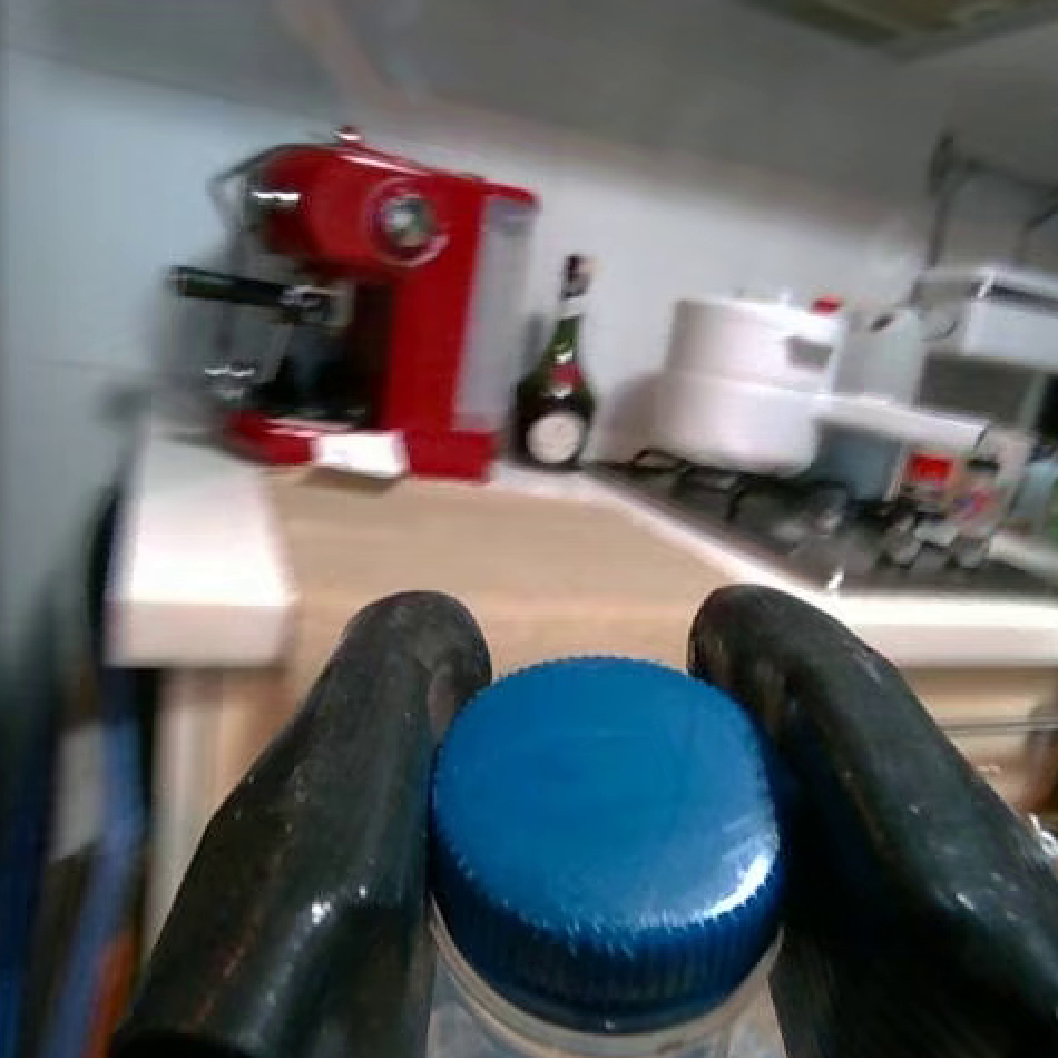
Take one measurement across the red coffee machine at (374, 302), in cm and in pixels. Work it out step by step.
True size ≈ 31.6 cm
Edge pixels: (176, 283), (519, 316)
Size in the image = √((519 - 176)² + (316 - 283)²) = 345 px
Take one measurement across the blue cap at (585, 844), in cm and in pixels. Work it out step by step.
True size ≈ 2.6 cm
Edge pixels: (433, 844), (780, 844)
Size in the image = 780 - 433 = 347 px
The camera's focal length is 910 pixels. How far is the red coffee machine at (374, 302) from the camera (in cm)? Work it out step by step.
Depth = focal length · true size / size in the image = 910 · 31.6 / 345 = 83.4 cm
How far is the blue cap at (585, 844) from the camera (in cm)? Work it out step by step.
Depth = focal length · true size / size in the image = 910 · 2.6 / 347 = 6.8 cm
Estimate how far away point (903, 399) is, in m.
1.078
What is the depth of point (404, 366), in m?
0.817
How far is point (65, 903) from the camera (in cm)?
47.0
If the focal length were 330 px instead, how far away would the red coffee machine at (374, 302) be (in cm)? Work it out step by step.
Depth = focal length · true size / size in the image = 330 · 31.6 / 345 = 30.2 cm
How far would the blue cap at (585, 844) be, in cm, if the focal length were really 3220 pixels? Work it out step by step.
Depth = focal length · true size / size in the image = 3220 · 2.6 / 347 = 24.1 cm
